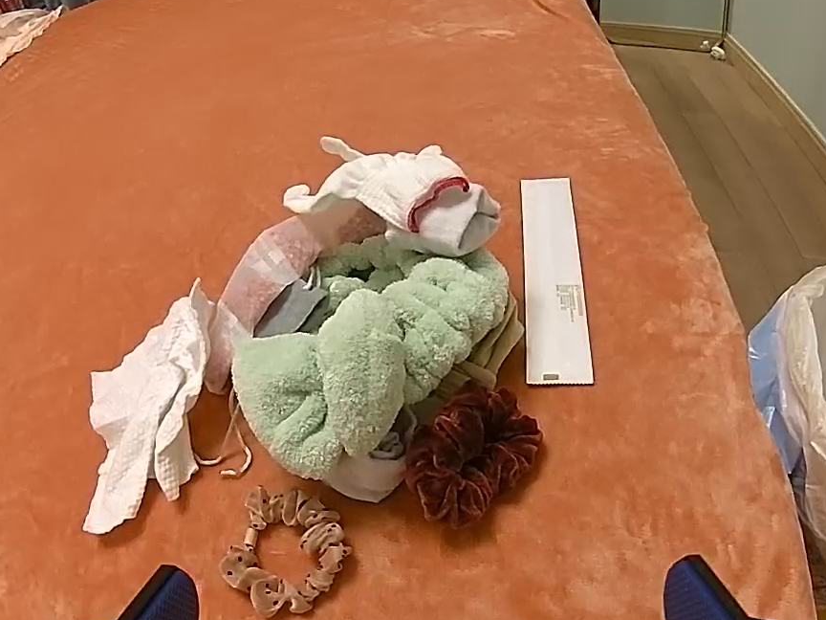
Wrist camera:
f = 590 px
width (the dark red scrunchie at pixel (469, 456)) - 2.2 inches
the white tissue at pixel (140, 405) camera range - 14.1 inches
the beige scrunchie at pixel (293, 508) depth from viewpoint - 12.9 inches
